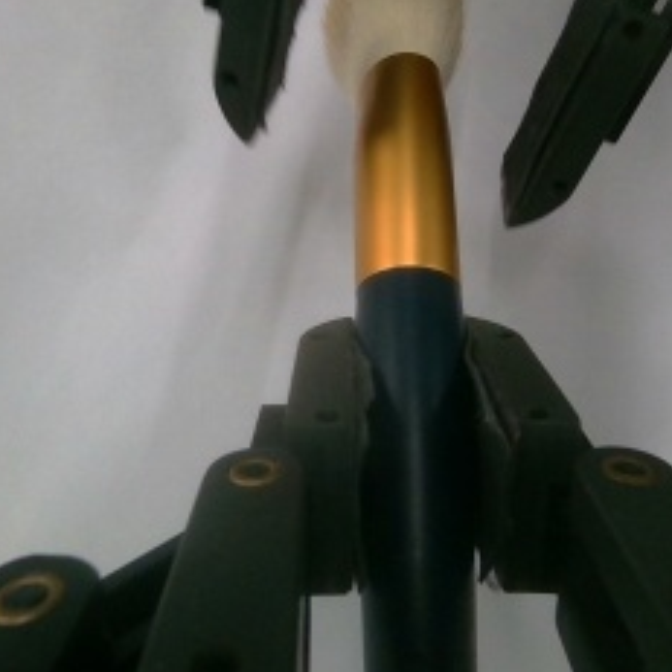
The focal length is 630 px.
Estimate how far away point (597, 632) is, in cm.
6.2
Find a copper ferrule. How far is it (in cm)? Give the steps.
Pixel: (402, 164)
Edges: (358, 169), (448, 164)
Apparent span = sqrt((448 - 358)^2 + (169 - 164)^2) = 90 px
Actual span ≈ 1.4 cm
Distance from the camera = focal length * actual span / apparent span = 630 * 1.4 / 90 = 9.8 cm
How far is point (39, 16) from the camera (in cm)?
17.5
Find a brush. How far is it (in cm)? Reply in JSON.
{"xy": [391, 18], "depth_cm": 10.5}
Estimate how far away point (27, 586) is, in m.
0.058
